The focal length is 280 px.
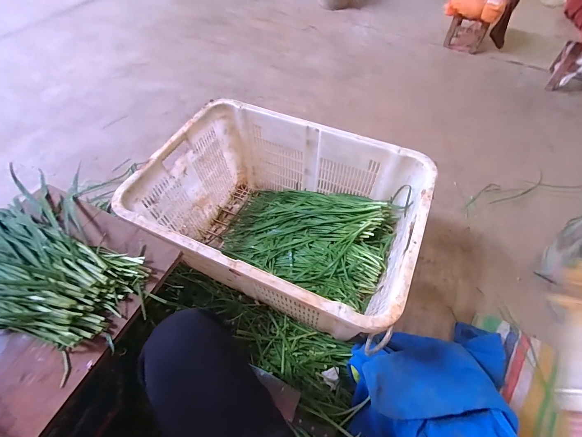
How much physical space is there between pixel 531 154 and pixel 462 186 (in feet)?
1.286

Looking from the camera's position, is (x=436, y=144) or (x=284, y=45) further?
(x=284, y=45)

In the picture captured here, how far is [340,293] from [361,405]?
26.5 cm

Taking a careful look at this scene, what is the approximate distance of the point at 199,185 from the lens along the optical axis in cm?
93.3

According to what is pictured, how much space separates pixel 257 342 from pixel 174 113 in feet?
3.725

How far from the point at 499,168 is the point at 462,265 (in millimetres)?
523

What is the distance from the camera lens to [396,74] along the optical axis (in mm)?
1525

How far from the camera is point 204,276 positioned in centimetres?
85.0

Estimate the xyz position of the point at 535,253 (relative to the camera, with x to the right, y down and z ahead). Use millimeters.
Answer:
(817, 115, 931)

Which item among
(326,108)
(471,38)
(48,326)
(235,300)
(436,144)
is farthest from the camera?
(471,38)

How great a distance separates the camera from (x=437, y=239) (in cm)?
97.5

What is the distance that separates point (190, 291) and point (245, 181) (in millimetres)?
470

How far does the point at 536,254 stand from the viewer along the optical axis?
0.929 meters

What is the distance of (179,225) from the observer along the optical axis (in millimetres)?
900

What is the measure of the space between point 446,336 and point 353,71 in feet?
4.726

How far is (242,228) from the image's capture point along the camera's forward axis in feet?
3.305

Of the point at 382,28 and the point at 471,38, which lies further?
the point at 382,28

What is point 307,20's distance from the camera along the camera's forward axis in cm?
187.1

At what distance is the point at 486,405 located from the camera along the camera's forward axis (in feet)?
1.864

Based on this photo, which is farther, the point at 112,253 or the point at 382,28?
the point at 382,28

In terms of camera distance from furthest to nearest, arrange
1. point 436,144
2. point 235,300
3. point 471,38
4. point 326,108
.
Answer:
point 471,38 → point 326,108 → point 436,144 → point 235,300

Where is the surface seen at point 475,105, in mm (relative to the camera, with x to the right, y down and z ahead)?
(972, -597, 1466)

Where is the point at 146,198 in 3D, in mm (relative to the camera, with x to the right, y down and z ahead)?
(-381, -53, 735)
